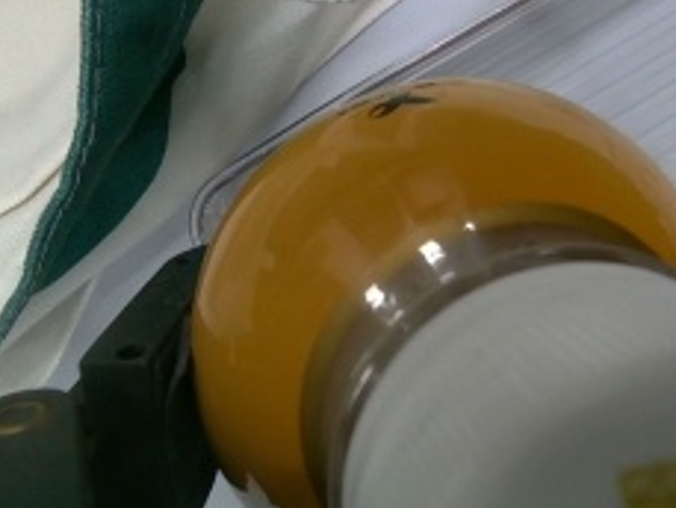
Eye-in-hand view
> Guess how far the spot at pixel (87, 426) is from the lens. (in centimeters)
8.5 cm
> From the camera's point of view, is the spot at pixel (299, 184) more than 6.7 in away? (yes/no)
No
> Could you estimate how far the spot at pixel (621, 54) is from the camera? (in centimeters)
20.5 cm
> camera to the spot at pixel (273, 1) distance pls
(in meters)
0.149 m
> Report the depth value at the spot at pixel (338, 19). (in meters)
0.182 m
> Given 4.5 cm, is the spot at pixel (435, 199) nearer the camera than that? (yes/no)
No
